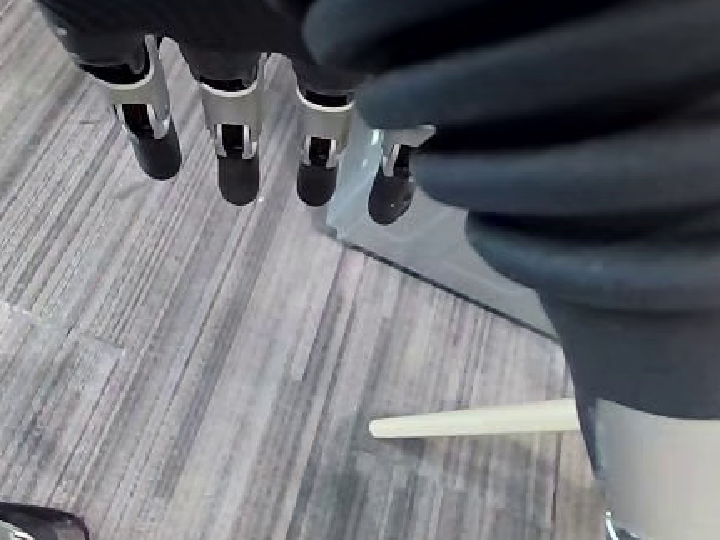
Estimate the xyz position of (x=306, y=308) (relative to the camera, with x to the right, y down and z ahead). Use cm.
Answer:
(-6.8, 4.9, 64.2)

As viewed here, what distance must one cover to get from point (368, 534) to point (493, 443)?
206 mm

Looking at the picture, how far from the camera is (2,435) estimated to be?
1.589ft

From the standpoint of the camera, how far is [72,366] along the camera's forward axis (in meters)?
0.523

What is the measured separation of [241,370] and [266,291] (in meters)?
0.101

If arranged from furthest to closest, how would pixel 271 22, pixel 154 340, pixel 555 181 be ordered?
pixel 154 340 → pixel 271 22 → pixel 555 181

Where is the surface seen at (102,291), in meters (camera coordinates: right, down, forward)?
(-0.286, 0.024, 0.557)

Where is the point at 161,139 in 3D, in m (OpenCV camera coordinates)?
(-0.062, -0.041, 0.157)

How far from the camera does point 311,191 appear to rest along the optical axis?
0.179 meters

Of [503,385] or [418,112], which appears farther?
[503,385]

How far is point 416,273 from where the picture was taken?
72.1cm

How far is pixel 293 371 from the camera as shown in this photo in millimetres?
609

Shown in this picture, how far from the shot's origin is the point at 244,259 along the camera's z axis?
0.631 m

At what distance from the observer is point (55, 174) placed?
1.897ft

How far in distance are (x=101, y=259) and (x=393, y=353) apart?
0.372m

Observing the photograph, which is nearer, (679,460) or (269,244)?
(679,460)

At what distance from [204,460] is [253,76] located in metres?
0.497

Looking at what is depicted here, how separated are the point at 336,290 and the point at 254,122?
0.510 m

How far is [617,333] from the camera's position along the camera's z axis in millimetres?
69

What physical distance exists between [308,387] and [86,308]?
0.864 ft

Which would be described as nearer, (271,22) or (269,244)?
(271,22)

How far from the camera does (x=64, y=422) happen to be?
1.658 feet

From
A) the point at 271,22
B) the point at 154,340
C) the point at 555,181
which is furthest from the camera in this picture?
the point at 154,340
